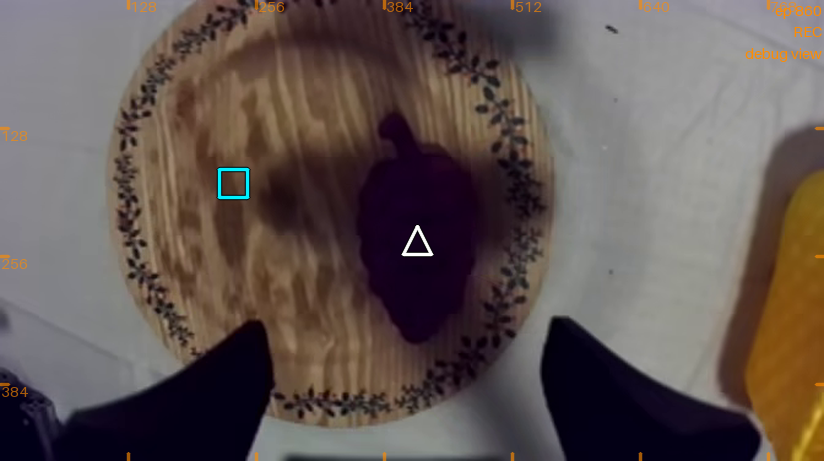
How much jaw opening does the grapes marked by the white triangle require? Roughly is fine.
63 millimetres.
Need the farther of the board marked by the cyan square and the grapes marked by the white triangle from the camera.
The board.
